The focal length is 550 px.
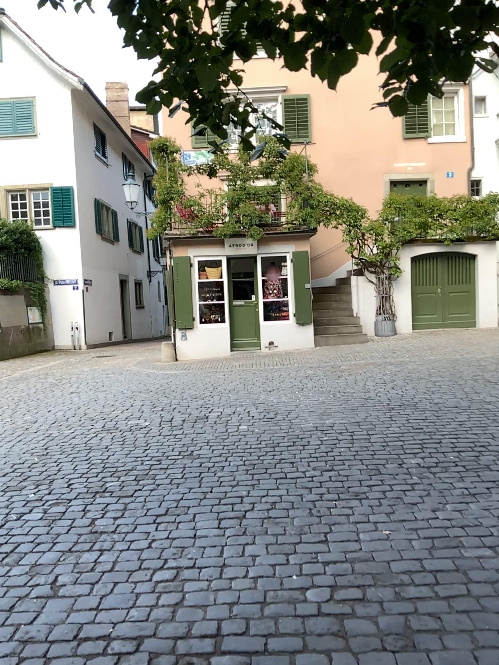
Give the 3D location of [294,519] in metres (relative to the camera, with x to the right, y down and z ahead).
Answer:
(0.28, 1.24, 3.63)

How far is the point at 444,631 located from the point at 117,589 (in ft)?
5.31

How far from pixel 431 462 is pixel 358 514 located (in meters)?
1.14

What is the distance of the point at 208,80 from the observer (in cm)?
223

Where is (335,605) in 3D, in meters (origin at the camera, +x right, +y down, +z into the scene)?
(0.41, 1.32, 2.65)

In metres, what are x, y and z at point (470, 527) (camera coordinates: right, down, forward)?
(1.34, 1.20, 3.35)

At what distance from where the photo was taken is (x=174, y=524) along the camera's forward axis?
3.66m

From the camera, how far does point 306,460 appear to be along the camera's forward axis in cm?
482

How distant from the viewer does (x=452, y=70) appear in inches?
93.8

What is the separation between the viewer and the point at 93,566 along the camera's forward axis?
3.15 metres

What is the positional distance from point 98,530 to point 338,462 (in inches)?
80.4

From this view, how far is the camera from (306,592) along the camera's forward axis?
2773mm

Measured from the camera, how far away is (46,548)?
11.2 feet

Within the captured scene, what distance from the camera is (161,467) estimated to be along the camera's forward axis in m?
4.89

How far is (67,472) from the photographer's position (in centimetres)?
488
